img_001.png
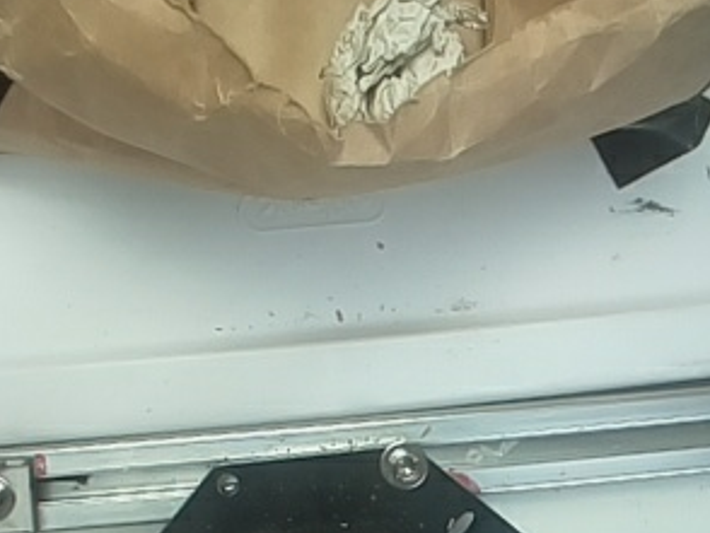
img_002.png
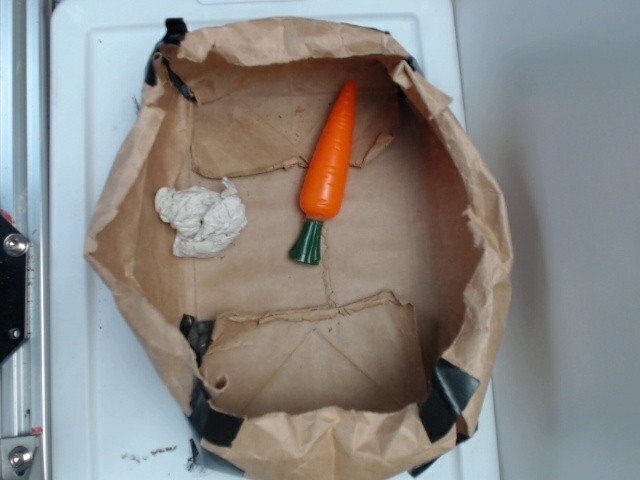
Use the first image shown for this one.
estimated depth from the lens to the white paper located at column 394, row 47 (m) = 0.28
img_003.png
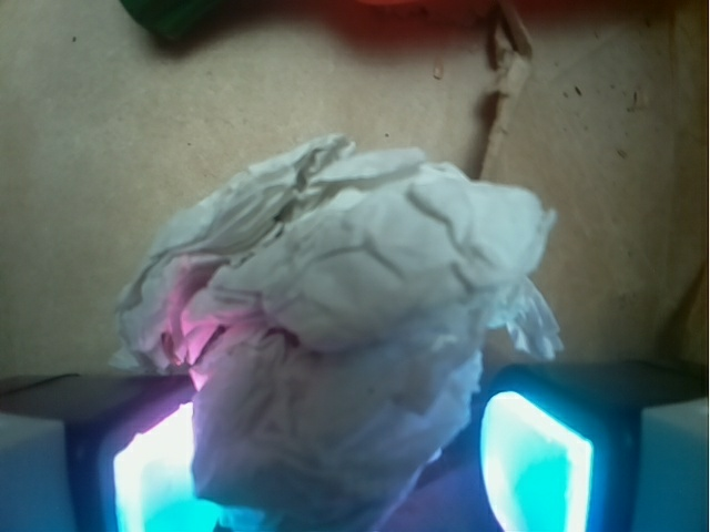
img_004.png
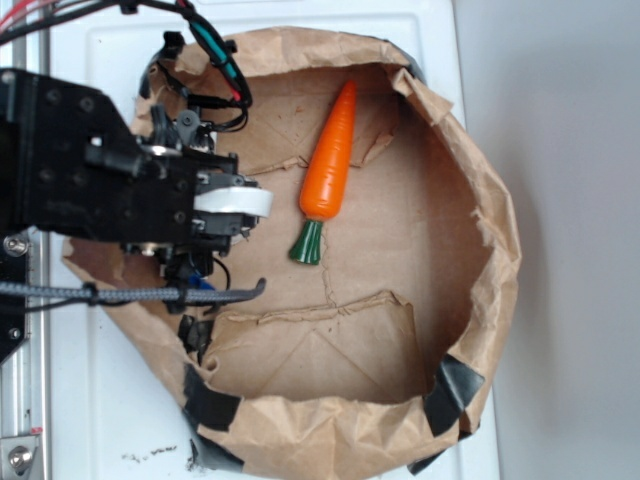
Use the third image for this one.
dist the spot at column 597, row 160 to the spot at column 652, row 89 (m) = 0.03
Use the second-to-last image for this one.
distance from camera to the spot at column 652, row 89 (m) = 0.09
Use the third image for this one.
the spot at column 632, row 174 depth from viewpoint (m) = 0.09
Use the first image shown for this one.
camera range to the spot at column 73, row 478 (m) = 0.28
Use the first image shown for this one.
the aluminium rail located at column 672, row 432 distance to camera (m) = 0.30
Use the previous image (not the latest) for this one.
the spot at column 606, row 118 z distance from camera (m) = 0.09
